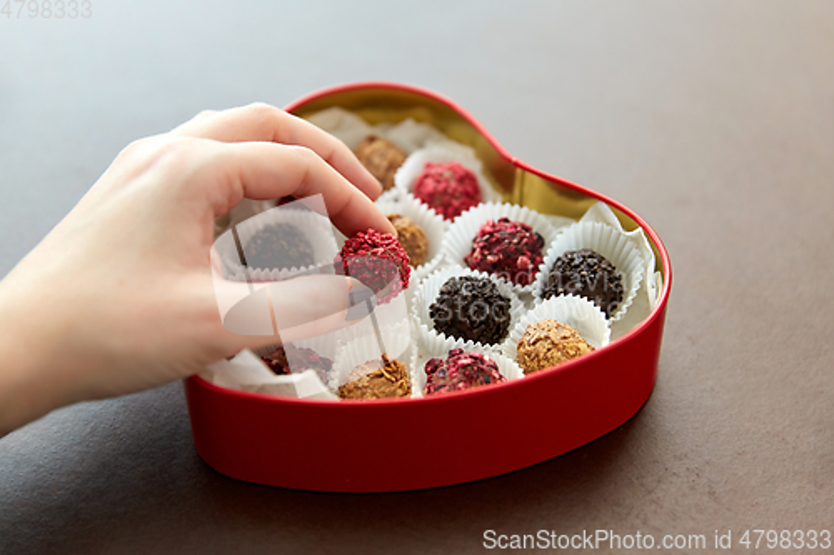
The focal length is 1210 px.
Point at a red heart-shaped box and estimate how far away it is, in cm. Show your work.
Location: (442, 417)
Edge pixels: (249, 480), (649, 227)
Size in the image = √((649 - 249)² + (480 - 227)²) = 473 px
Actual size ≈ 15.8 cm
Depth = focal length · actual size / size in the image = 1210 · 15.8 / 473 = 40.4 cm
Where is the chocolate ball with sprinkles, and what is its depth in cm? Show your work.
Location: (506, 250)
Edge pixels: (472, 244), (542, 257)
Size in the image = √((542 - 472)² + (257 - 244)²) = 71 px
Actual size ≈ 2.8 cm
Depth = focal length · actual size / size in the image = 1210 · 2.8 / 71 = 47.7 cm
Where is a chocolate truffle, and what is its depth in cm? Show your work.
Location: (549, 345)
Edge pixels: (517, 352), (582, 339)
Size in the image = √((582 - 517)² + (352 - 339)²) = 66 px
Actual size ≈ 2.4 cm
Depth = focal length · actual size / size in the image = 1210 · 2.4 / 66 = 44.0 cm
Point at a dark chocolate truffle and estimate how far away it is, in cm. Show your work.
Location: (586, 279)
Edge pixels: (552, 267), (621, 290)
Size in the image = √((621 - 552)² + (290 - 267)²) = 73 px
Actual size ≈ 2.8 cm
Depth = focal length · actual size / size in the image = 1210 · 2.8 / 73 = 46.4 cm
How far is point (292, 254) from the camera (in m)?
0.482
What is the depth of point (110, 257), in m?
0.387
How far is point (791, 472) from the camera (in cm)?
41.9
